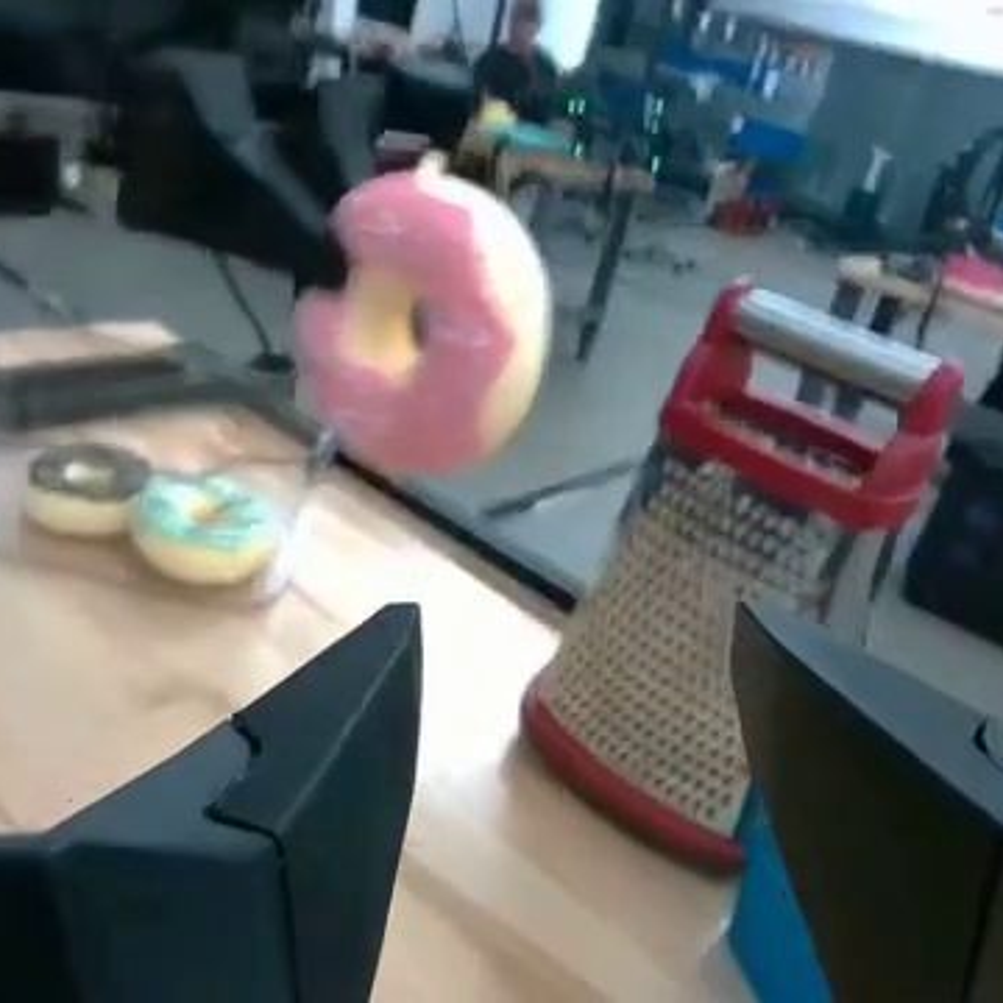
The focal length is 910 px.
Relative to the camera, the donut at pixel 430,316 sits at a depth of 242 mm.
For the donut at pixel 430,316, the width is 62 mm.
